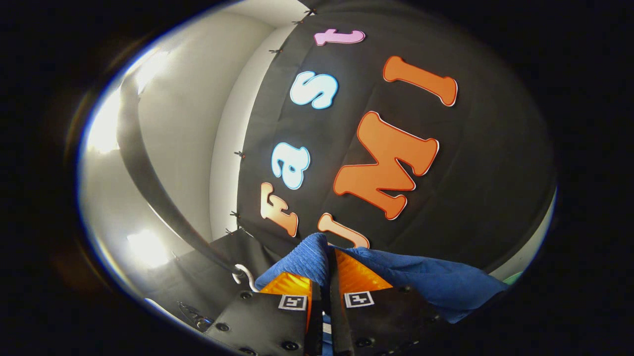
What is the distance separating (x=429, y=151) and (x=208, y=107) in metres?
1.70

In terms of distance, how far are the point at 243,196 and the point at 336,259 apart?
1.07 m

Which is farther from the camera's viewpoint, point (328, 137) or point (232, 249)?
point (232, 249)

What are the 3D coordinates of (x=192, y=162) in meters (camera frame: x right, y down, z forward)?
(-1.227, -0.206, 1.191)

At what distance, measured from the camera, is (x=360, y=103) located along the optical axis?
52.8 cm

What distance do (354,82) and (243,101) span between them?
3.106 ft

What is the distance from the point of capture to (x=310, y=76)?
60.4cm

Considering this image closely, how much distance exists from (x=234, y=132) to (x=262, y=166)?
54.6 centimetres

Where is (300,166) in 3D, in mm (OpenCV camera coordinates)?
(-79, -79, 731)

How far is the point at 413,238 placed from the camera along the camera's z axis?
1.738 feet

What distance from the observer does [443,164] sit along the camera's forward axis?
42.6 cm

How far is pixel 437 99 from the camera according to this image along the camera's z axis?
1.216 ft

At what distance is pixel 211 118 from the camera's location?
46.04 inches

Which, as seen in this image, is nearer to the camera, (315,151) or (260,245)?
(315,151)

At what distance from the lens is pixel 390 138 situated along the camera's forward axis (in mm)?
506

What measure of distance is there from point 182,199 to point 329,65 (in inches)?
70.38

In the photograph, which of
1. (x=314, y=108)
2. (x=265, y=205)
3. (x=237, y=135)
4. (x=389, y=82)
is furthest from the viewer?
(x=237, y=135)

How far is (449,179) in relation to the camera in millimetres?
423

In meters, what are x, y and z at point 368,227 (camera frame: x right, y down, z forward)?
(0.209, 0.219, 0.611)

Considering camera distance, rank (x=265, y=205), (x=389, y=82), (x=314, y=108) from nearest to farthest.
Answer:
(x=389, y=82) < (x=314, y=108) < (x=265, y=205)

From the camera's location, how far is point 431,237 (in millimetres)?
491

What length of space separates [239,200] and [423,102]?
126.5 centimetres

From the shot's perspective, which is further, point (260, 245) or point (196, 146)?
point (196, 146)
